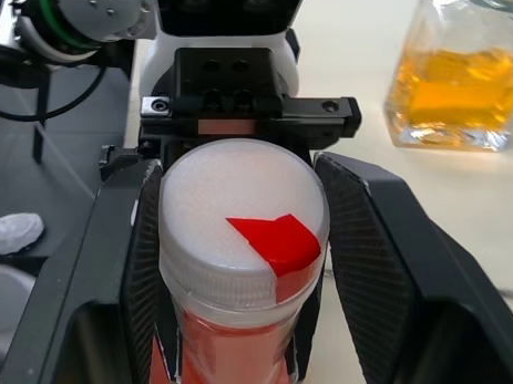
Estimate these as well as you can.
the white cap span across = 34 millimeters.
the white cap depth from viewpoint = 91 millimeters.
